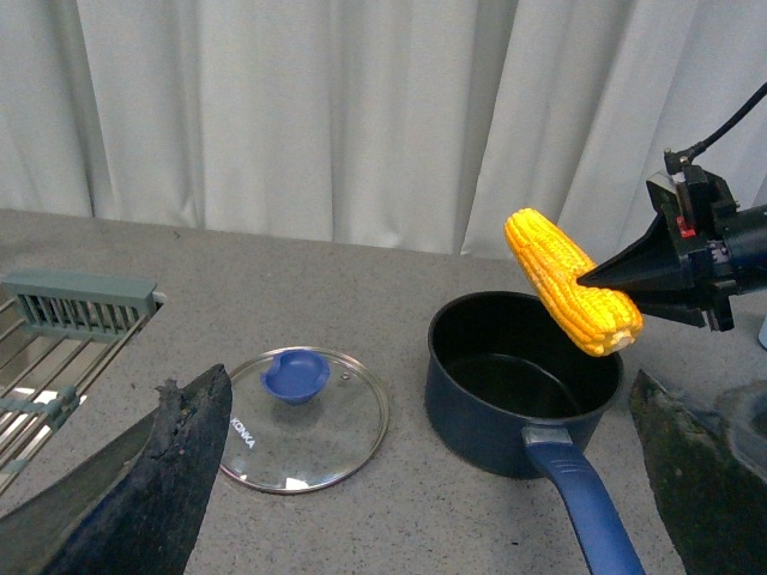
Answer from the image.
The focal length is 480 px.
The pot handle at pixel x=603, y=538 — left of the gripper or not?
No.

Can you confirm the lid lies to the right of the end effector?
No.

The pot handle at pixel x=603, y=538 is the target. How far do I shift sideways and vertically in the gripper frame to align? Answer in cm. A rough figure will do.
Right by 11 centimetres, then down by 18 centimetres.

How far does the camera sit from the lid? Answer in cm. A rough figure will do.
About 42 centimetres.

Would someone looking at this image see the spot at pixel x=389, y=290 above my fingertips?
Yes.

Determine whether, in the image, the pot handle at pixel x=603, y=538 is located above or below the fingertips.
Below.

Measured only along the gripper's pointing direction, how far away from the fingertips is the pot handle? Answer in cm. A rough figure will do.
About 8 centimetres.

